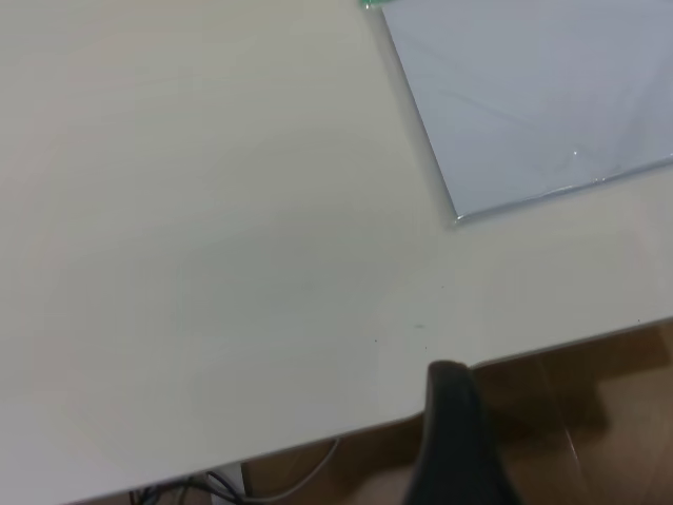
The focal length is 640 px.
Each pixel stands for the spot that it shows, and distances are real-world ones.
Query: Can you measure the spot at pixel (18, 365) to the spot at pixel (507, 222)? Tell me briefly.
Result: roughly 376 millimetres
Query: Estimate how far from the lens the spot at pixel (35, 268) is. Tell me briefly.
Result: About 499 millimetres.
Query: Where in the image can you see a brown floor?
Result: (590, 422)
